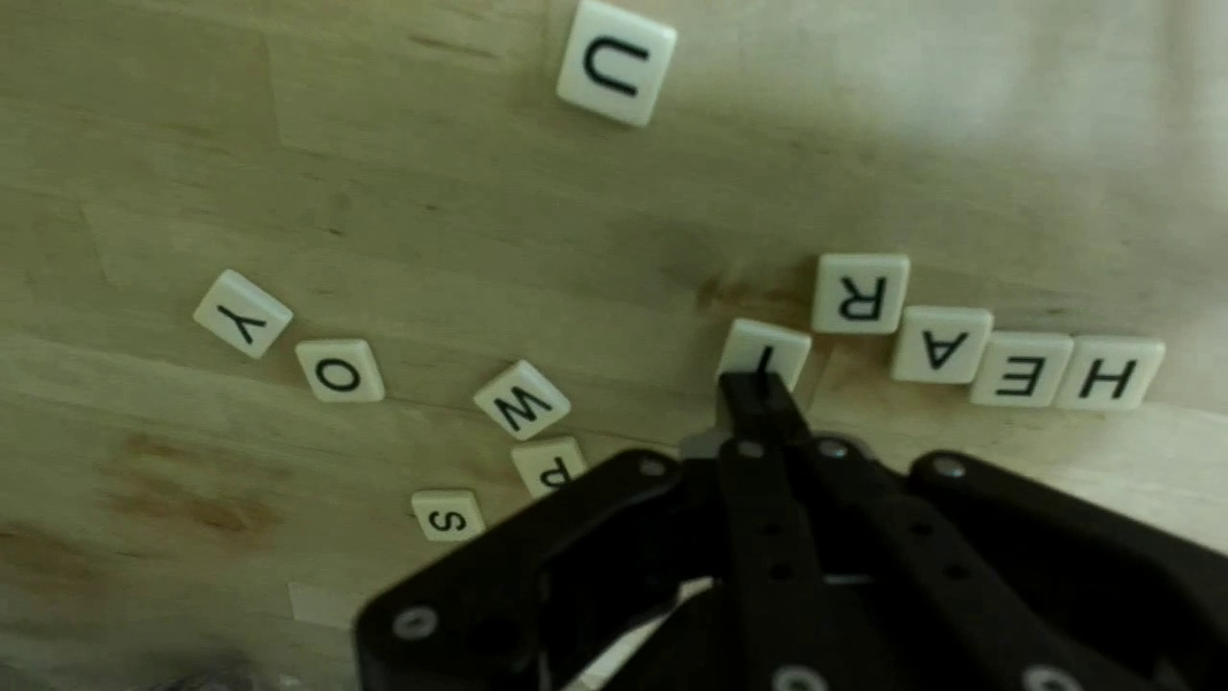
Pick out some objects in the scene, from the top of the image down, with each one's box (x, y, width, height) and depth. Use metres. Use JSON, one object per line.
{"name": "white letter tile", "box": [556, 0, 120, 127], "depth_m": 0.131}
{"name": "white letter tile", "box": [812, 254, 98, 80], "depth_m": 0.154}
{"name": "white letter tile", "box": [193, 270, 101, 89], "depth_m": 0.174}
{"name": "white letter tile", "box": [891, 306, 102, 78], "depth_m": 0.159}
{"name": "white letter tile", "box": [970, 331, 104, 77], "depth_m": 0.161}
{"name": "white letter tile", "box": [1056, 336, 110, 75], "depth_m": 0.160}
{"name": "white letter tile", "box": [295, 339, 90, 63], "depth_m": 0.182}
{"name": "white letter tile", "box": [473, 360, 98, 81], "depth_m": 0.181}
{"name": "white letter tile", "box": [511, 437, 75, 61], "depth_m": 0.195}
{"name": "white letter tile", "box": [411, 489, 74, 53], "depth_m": 0.212}

